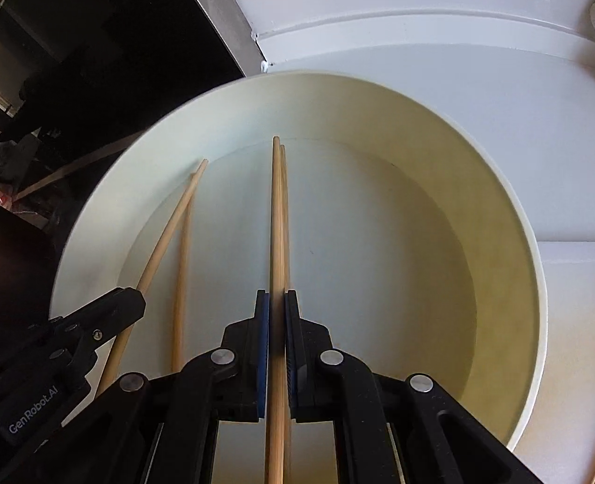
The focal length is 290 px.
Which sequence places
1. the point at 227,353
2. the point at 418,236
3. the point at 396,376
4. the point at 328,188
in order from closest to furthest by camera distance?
1. the point at 227,353
2. the point at 396,376
3. the point at 418,236
4. the point at 328,188

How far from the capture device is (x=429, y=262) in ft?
0.485

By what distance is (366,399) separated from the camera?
0.063 meters

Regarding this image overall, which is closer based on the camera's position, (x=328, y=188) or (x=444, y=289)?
(x=444, y=289)

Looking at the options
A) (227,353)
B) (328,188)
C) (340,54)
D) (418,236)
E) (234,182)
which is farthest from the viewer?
(340,54)

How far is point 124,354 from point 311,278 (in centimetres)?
15.7

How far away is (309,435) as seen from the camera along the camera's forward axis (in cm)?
13.0

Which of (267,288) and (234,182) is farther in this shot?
(234,182)

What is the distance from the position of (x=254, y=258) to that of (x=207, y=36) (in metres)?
0.207

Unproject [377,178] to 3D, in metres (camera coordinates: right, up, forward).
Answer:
(0.051, 0.040, 0.175)

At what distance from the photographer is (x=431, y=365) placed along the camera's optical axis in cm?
12.7

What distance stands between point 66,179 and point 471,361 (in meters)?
0.617

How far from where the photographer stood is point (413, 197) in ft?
0.536

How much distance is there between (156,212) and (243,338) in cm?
18.3

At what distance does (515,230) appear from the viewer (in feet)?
0.296

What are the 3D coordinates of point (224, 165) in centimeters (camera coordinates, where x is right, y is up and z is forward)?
(-5.7, 6.1, 21.8)

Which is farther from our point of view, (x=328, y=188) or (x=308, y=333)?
(x=328, y=188)

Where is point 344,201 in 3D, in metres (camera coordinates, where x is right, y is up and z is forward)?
(0.029, 0.025, 0.176)

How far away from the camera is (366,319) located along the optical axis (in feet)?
0.483

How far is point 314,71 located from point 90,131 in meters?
0.367

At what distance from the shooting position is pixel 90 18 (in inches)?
6.28

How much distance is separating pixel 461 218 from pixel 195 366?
0.462 feet

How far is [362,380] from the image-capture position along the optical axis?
7.0 cm
